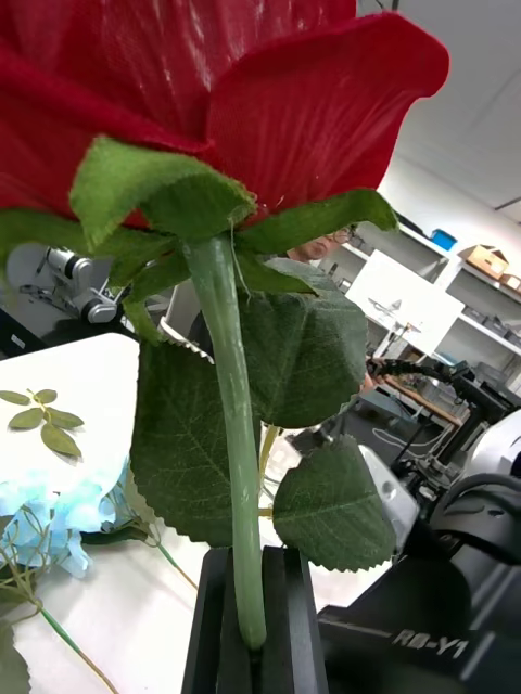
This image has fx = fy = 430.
Question: what is distance of the point at [497, 332] to the camera
[feet]
Answer: 16.5

Question: What's the camera's distance to the point at [35, 303]? [feet]
Answer: 7.2

Question: Is the point at [503, 217] located more distant from the camera compared to the point at [86, 524]? (yes/no)
Answer: Yes

Question: How much distance separates the camera from the point at [506, 351]? [feet]
Answer: 16.6

Question: Estimate depth: the point at [380, 409]. [feet]
Answer: 14.8

